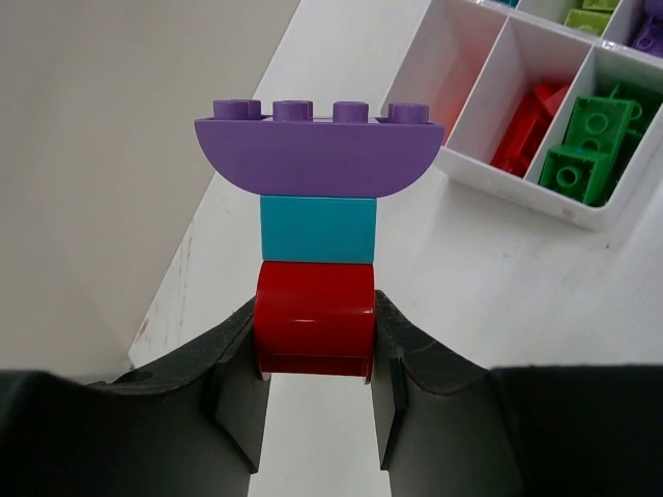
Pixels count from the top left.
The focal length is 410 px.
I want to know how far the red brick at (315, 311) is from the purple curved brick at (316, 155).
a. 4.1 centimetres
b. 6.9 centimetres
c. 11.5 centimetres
a. 4.1 centimetres
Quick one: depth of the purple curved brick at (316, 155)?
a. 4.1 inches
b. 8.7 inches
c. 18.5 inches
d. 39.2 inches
a. 4.1 inches
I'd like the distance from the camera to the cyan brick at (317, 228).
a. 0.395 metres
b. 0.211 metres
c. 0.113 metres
c. 0.113 metres
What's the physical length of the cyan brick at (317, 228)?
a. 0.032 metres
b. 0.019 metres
a. 0.032 metres
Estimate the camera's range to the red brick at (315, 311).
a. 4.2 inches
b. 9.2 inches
a. 4.2 inches
